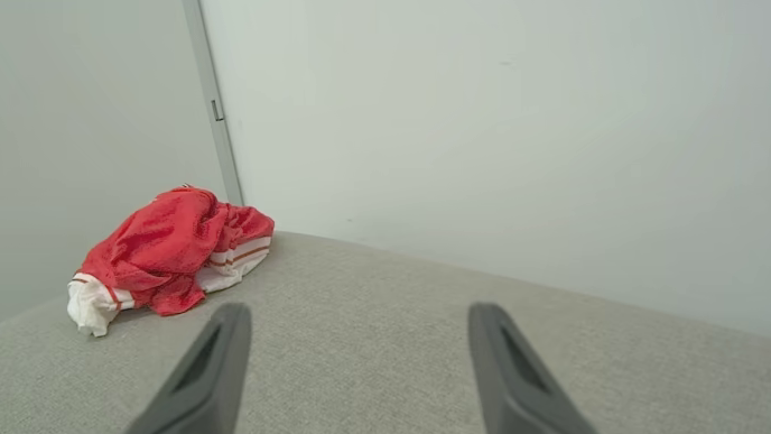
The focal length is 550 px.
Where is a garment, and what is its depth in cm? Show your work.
Pixel: (169, 258)
Endpoints: (66, 310), (255, 208)
Size in the image = sqrt((255 - 66)^2 + (310 - 208)^2) = 215 px
Actual size ≈ 19.3 cm
Distance = focal length * actual size / size in the image = 550 * 19.3 / 215 = 49.4 cm
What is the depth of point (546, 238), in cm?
64.6
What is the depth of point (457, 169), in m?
0.69
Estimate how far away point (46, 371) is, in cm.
40.6
